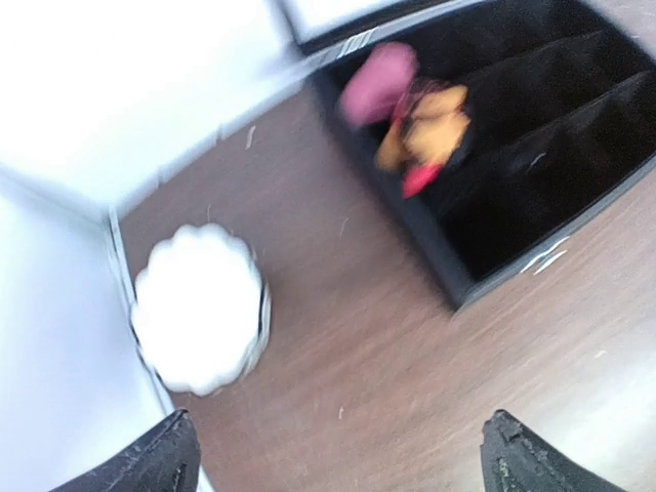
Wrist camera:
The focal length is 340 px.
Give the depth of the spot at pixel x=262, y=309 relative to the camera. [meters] 0.257
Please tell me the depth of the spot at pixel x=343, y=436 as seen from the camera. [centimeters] 25.4
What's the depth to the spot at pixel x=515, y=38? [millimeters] 283
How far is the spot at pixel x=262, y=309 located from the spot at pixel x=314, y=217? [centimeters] 10.2
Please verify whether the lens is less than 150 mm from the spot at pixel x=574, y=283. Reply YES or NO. NO.
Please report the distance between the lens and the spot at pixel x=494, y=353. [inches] 9.9
